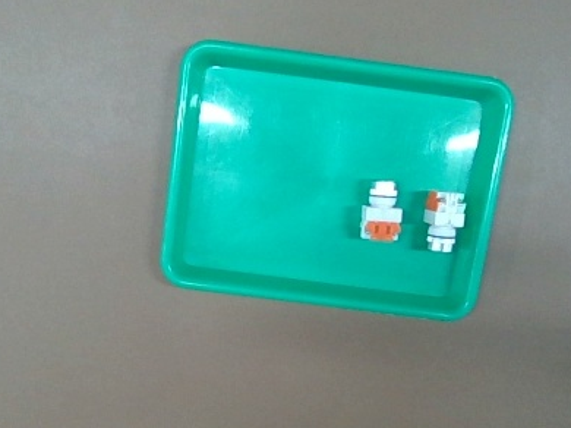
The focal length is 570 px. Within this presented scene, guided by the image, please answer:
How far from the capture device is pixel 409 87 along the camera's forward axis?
0.606m

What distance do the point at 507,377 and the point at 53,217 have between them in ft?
1.770

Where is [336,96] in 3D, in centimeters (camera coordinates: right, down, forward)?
(5.2, -12.2, 60.8)

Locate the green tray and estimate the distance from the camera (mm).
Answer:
[271,194], 614 mm

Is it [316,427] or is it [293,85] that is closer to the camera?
[293,85]

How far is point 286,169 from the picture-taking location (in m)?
0.612

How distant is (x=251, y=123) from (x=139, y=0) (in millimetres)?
168

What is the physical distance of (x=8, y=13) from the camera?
57.9cm

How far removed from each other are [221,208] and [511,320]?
347 millimetres

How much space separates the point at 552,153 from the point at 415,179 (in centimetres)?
14.8

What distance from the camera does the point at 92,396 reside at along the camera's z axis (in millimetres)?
624

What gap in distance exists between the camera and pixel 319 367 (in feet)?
2.088

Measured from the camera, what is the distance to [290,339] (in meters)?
0.631

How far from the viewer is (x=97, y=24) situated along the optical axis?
1.921 ft

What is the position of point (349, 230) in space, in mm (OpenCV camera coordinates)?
(68, 19, 622)

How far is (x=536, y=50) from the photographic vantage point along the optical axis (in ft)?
2.023
